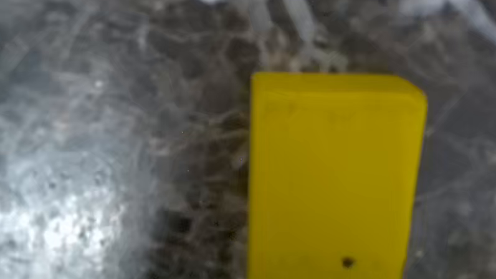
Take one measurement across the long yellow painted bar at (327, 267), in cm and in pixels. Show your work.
Actual span ≈ 2.8 cm
Edges: (248, 266), (402, 269)
Apparent span = √((402 - 248)² + (269 - 266)²) = 154 px
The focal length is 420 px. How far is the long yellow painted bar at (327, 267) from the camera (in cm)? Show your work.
Distance from the camera = focal length · actual span / apparent span = 420 · 2.8 / 154 = 7.6 cm
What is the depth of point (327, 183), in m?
0.072
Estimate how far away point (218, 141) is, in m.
0.086
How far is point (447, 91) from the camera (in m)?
0.087
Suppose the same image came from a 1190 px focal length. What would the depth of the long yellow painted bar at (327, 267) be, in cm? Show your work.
Distance from the camera = focal length · actual span / apparent span = 1190 · 2.8 / 154 = 21.6 cm
